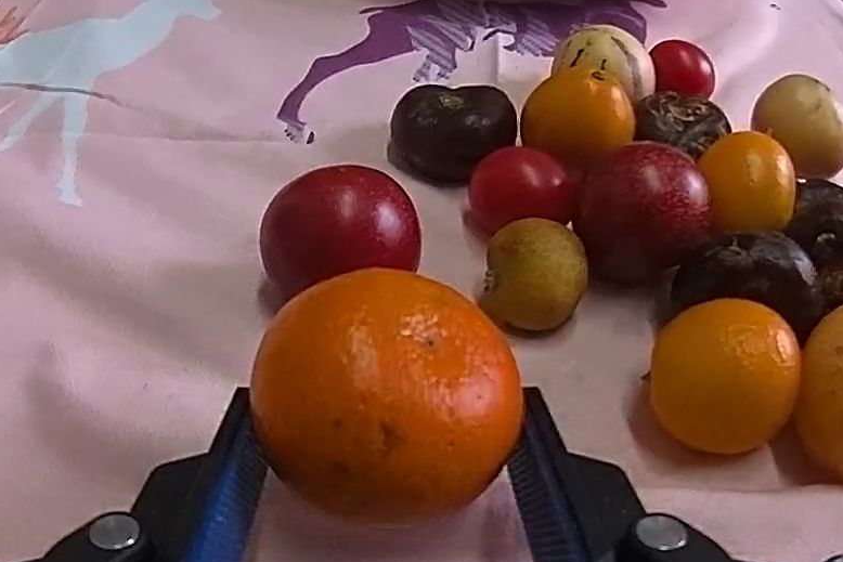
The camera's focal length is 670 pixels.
A robot ignoring depth compares the image sizes of the large orange seen at [385, 391] and the red fruit seen at [337, 220]. Would it overestimate or underestimate the true size of the red fruit seen at [337, 220] relative to the large orange seen at [385, 391]?
A: underestimate
B: overestimate
A
If the only one of the large orange seen at [385, 391] and the red fruit seen at [337, 220] left unmoved is the one nearest the lens, is the red fruit seen at [337, 220] left unmoved?
A: yes
B: no
B
